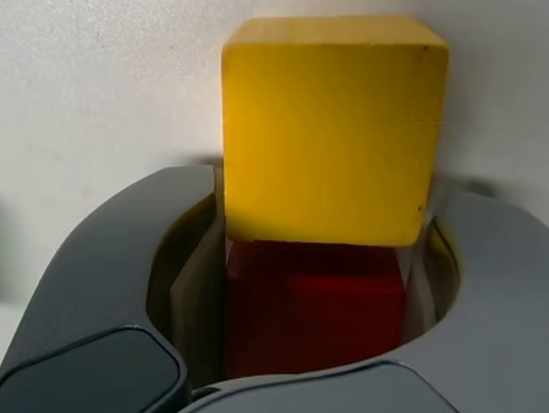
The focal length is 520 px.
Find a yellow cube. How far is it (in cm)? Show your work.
Pixel: (334, 99)
Opposite edges: (224, 130), (438, 130)
Span in pixels = 438 - 224 = 214 px
Physical span ≈ 3.8 cm
Depth = focal length * physical span / span in pixels = 520 * 3.8 / 214 = 9.2 cm
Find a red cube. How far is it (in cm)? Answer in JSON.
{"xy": [309, 307], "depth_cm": 11.5}
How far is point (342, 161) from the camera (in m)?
0.10
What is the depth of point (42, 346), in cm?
7.6
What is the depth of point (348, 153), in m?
0.10
